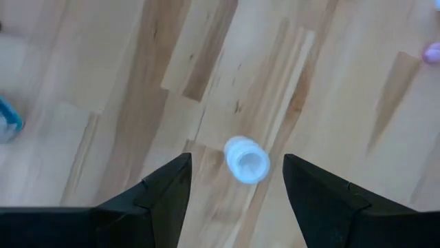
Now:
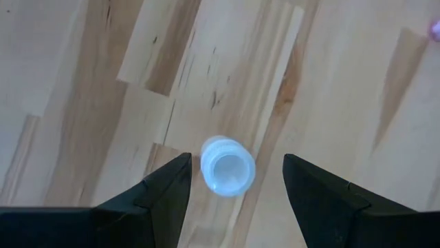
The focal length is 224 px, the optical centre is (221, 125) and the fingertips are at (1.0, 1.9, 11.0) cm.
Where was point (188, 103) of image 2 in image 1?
[216, 108]
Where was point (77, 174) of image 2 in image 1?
[127, 162]
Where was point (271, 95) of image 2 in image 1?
[284, 105]
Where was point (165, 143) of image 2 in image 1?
[196, 140]
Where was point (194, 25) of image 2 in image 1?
[223, 47]
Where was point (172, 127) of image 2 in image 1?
[203, 127]
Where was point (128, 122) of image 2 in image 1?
[168, 122]
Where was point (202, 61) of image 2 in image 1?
[228, 75]
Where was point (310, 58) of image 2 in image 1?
[318, 75]
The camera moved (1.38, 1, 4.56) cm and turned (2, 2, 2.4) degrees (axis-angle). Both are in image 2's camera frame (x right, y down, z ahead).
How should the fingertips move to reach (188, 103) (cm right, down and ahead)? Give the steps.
Same point in image 1: (216, 108)
Lens distortion: small
With the camera's turn undone = (216, 108) rotated by (-2, -2, -2.4) degrees = (208, 116)
Disparity in x = 208 - 188 = 20 px
Pixels from centre = 208 - 221 = -13 px
Depth = (focal length * move right - pixels from centre * move ahead) / disparity = (224 * 1.38 - (-13) * 4.56) / 20 = (309.12 - (-59.28)) / 20 = 368.4 / 20 = 18.4 cm
Right of the camera = (x - centre x) * depth / focal length = (188 - 221) * 18.4 / 224 = -2.7 cm
Down from the camera = (y - centre y) * depth / focal length = (103 - 125) * 18.4 / 224 = -1.8 cm
Offset = (right, down, depth) - fingertips = (-2.7, -1.8, 18.4) - (1.0, 1.9, 11.0) = (-3.7, -3.7, 7.4) cm
Would the fingertips close on that exact spot? no
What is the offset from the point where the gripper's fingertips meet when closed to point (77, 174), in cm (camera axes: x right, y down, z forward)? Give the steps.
Same point in image 1: (127, 162)
Lens distortion: small
With the camera's turn undone = (127, 162) rotated by (-2, -2, -2.4) degrees = (119, 175)
Disparity in x = 119 - 77 = 42 px
Pixels from centre = 119 - 221 = -102 px
Depth = (focal length * move right - pixels from centre * move ahead) / disparity = (224 * 1.38 - (-102) * 4.56) / 42 = (309.12 - (-465.12)) / 42 = 774.24 / 42 = 18.4 cm
Right of the camera: about -12.0 cm
Down from the camera: about 4.1 cm
Offset = (right, down, depth) - fingertips = (-12.0, 4.1, 18.4) - (1.0, 1.9, 11.0) = (-13.0, 2.2, 7.4) cm
Would the fingertips close on that exact spot? no
